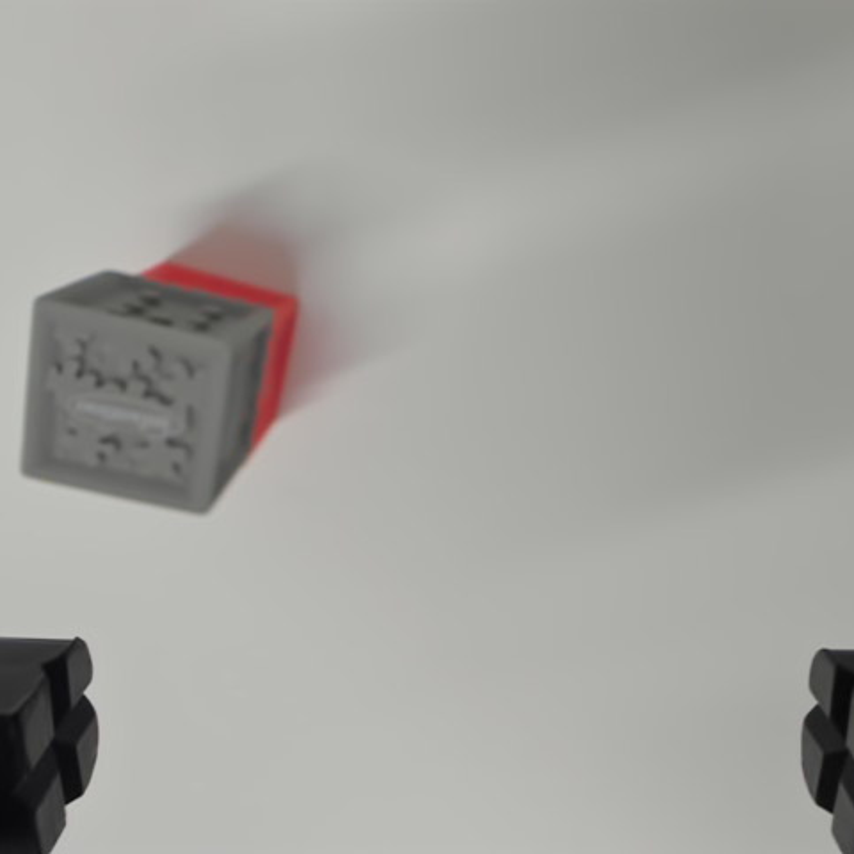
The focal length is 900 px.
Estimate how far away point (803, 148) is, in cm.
33.0
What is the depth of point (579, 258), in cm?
34.4
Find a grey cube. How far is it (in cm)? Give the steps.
Location: (146, 369)
Edge pixels: (31, 366), (255, 411)
Size in the image = √((255 - 31)² + (411 - 366)²) = 228 px
True size ≈ 6.8 cm
Distance from the camera = focal length · true size / size in the image = 900 · 6.8 / 228 = 26.8 cm
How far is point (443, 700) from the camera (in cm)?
40.4
